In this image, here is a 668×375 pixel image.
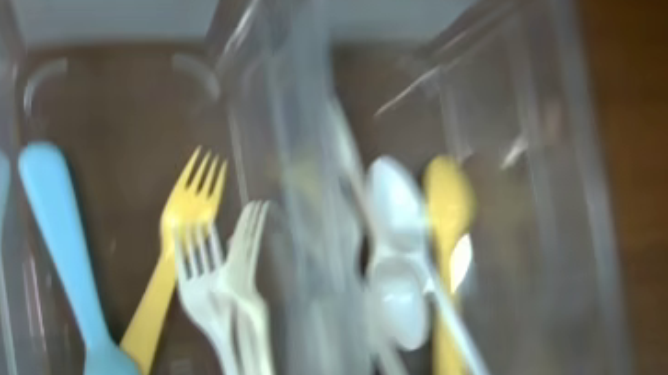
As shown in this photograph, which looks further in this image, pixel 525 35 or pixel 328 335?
pixel 525 35

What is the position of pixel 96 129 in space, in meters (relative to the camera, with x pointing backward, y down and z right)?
(-0.308, -0.030, -0.124)

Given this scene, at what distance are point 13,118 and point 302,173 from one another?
0.502 feet

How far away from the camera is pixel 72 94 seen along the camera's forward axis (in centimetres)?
30.7

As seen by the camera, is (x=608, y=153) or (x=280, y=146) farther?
(x=608, y=153)

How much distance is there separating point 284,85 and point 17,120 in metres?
0.142

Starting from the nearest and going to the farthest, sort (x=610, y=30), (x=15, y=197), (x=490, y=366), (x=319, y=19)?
(x=15, y=197), (x=319, y=19), (x=490, y=366), (x=610, y=30)

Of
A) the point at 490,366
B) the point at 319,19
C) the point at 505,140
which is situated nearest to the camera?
the point at 319,19

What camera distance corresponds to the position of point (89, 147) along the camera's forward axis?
0.305m

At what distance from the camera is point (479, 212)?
1.228 ft

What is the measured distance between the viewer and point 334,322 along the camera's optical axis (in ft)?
1.081

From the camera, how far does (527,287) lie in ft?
1.236

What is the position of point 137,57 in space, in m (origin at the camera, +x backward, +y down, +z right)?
(-0.319, -0.069, -0.106)

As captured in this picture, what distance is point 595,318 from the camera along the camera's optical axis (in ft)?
1.277

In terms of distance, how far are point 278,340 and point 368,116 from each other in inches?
5.53

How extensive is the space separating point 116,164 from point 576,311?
11.57 inches

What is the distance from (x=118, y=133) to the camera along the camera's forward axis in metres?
0.311

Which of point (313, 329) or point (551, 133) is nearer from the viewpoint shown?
point (313, 329)

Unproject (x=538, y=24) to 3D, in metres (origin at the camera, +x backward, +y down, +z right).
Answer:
(-0.414, -0.106, 0.134)

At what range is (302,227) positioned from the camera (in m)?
0.333

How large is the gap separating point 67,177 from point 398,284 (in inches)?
7.32

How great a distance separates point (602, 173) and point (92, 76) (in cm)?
32.3

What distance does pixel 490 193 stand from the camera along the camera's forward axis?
0.379 metres
